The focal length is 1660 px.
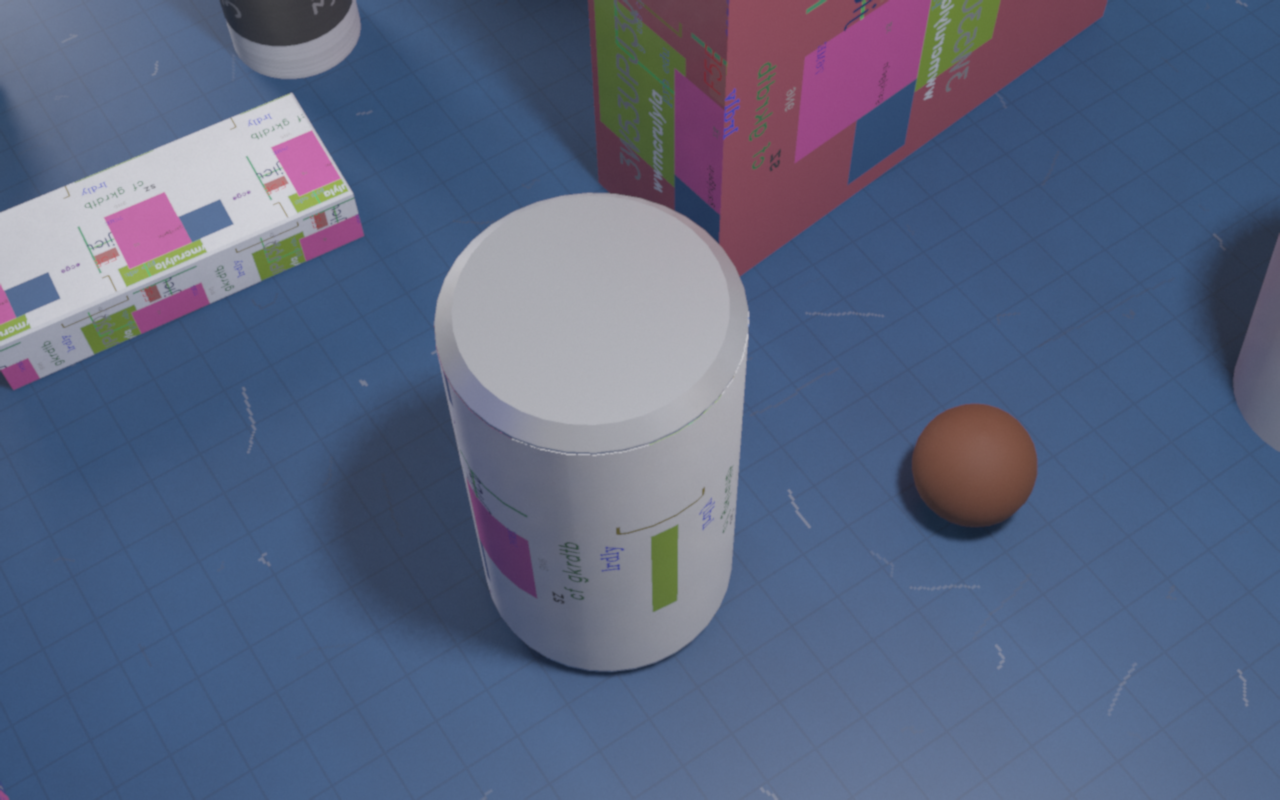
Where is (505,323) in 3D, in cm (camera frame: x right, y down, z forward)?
(-2.8, -1.6, 34.3)

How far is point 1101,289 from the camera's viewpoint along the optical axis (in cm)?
49.4

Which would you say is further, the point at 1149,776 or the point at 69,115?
the point at 69,115

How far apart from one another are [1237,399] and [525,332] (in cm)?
23.3

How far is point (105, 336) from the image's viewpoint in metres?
0.483

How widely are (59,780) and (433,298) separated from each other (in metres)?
0.171

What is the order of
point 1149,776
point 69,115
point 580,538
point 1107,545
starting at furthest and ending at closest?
point 69,115 → point 1107,545 → point 1149,776 → point 580,538

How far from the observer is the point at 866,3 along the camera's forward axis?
438mm

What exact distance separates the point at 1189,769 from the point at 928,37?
0.698ft

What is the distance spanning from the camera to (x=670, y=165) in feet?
1.541

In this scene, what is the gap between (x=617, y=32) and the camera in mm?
448

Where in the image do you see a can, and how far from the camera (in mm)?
(598, 422), 330 mm

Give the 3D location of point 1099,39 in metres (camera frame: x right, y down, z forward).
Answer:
(0.151, -0.119, 0.547)

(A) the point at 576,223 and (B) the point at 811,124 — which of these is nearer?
(A) the point at 576,223

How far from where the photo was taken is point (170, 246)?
480mm

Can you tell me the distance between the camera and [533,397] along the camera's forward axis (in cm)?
33.4

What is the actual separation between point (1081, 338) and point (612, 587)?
0.179 metres

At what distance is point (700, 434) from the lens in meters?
0.343
